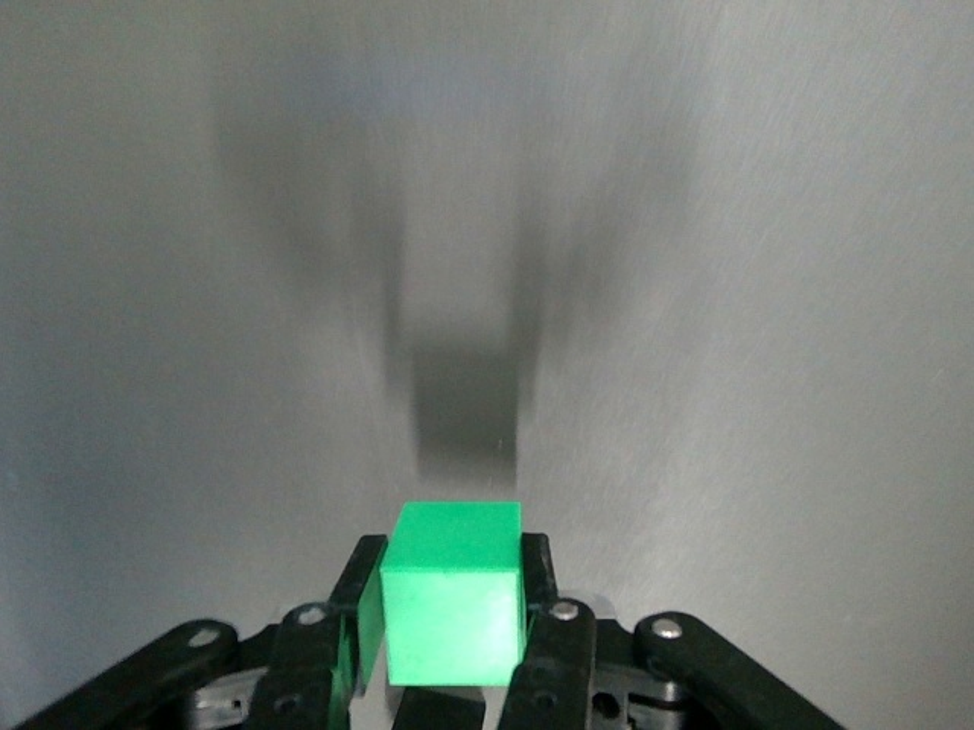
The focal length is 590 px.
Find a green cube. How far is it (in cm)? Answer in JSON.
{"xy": [452, 598], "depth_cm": 14.2}
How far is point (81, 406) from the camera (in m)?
0.224
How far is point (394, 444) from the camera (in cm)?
21.1
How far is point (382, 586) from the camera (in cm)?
14.2
